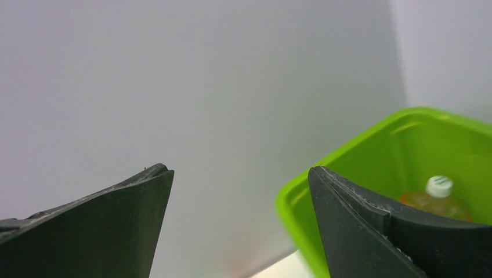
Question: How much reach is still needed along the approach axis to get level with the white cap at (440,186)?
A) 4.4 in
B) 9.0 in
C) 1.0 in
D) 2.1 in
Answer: A

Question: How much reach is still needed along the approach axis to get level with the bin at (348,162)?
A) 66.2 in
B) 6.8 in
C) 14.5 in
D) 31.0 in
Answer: B

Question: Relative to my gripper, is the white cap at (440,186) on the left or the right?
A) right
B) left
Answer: A

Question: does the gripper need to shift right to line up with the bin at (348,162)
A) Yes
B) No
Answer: A

